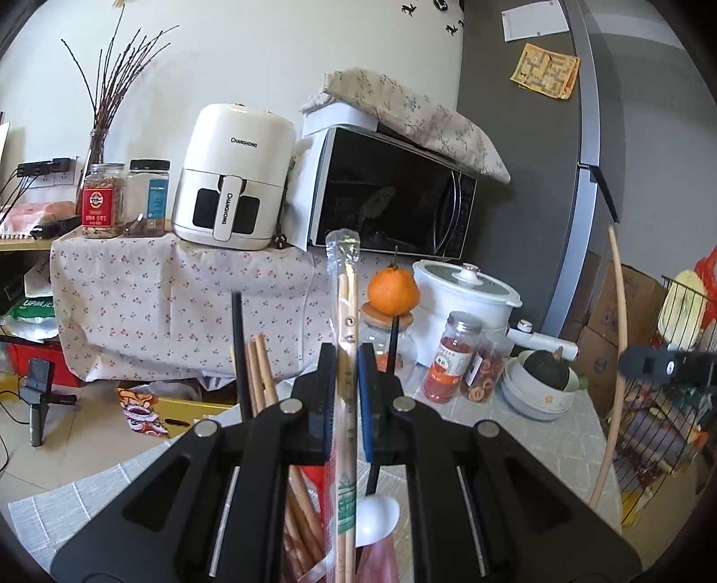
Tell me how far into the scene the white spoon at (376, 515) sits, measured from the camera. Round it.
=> 10cm
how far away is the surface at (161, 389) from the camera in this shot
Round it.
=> 42cm
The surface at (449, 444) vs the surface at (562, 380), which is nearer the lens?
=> the surface at (449, 444)
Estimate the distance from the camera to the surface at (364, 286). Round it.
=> 67cm
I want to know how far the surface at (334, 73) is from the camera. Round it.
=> 36cm
